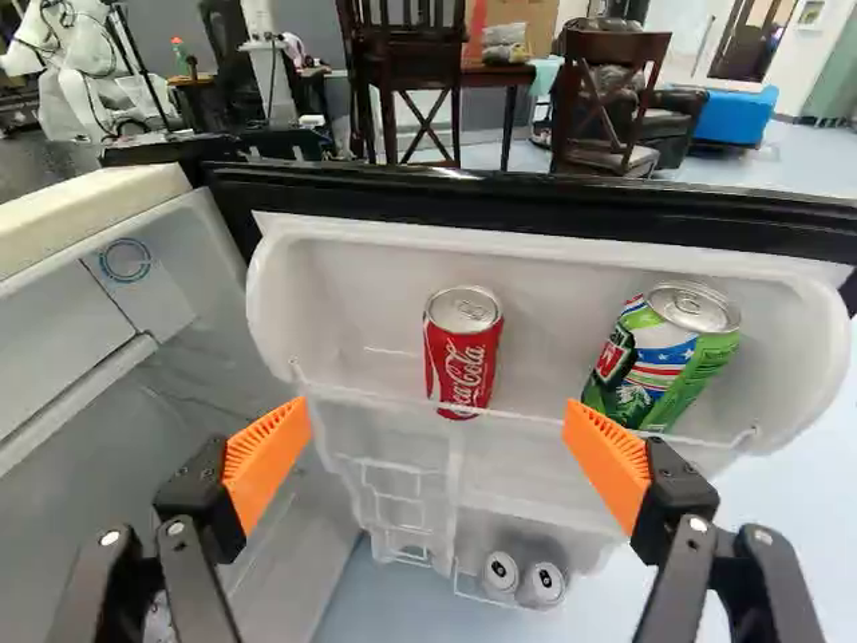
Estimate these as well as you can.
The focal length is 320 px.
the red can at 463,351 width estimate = 52 mm
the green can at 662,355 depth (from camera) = 190 mm
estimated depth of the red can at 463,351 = 213 mm
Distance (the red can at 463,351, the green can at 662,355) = 119 mm
